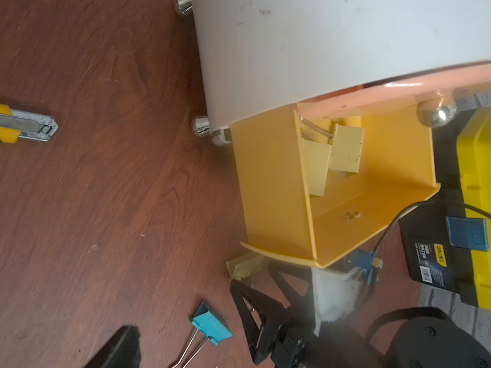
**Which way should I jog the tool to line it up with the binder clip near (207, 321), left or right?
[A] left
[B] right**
[A] left

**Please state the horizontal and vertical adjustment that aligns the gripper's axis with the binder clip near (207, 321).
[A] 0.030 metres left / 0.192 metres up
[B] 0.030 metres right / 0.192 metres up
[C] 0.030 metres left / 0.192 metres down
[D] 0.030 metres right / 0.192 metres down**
[C] 0.030 metres left / 0.192 metres down

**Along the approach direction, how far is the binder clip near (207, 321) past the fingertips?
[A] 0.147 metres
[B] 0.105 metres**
[A] 0.147 metres

